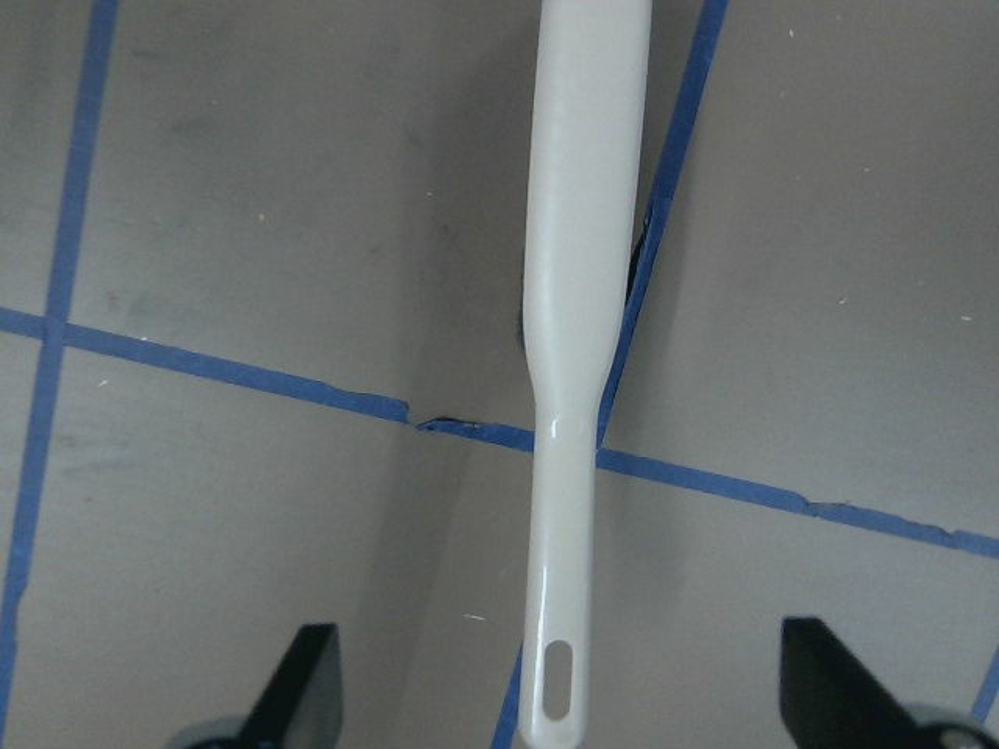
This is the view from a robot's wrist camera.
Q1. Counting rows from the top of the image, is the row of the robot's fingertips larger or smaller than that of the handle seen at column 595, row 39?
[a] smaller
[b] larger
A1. b

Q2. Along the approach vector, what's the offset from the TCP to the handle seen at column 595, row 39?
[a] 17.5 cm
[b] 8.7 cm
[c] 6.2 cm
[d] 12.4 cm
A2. b

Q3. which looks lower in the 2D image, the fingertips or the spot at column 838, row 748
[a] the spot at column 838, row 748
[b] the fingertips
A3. a

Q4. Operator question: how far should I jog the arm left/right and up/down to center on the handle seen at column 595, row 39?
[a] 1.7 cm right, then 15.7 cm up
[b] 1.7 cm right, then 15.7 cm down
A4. a

